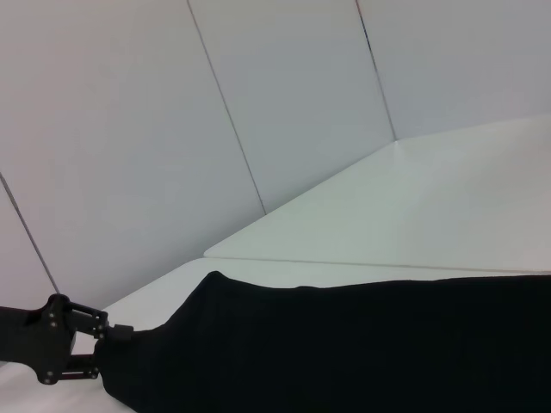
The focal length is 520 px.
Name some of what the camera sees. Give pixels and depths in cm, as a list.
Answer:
- shirt [362, 343]: 40.4 cm

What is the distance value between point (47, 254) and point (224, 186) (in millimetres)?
316

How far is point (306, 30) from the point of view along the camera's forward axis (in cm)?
105.6

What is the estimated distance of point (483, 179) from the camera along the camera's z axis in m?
0.732

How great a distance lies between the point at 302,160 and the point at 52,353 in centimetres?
65.6

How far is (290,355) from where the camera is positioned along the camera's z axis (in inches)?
16.68

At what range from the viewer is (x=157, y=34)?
87.8 centimetres

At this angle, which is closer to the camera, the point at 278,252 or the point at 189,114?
the point at 278,252

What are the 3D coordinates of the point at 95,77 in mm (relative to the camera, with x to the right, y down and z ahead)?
(-288, -205, 820)

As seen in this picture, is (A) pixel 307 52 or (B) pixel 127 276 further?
(A) pixel 307 52

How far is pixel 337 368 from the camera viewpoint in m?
0.390

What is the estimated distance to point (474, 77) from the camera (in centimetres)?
100.5

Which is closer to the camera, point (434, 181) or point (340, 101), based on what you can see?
point (434, 181)

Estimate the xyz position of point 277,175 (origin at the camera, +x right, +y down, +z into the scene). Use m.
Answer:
(-0.006, -0.064, 1.019)

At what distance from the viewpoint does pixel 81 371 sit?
519mm

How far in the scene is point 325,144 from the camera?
1.088m

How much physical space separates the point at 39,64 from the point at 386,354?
2.177 ft

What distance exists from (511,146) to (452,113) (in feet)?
0.838
